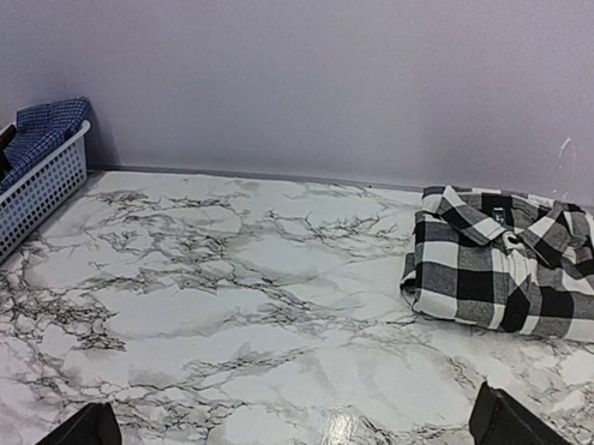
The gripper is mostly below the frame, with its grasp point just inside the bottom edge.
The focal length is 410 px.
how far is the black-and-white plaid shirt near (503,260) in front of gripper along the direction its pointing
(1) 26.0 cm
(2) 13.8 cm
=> 1
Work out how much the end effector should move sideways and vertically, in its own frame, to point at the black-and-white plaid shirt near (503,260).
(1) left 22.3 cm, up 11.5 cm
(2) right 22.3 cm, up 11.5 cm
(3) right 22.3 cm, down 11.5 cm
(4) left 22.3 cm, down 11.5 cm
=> 3
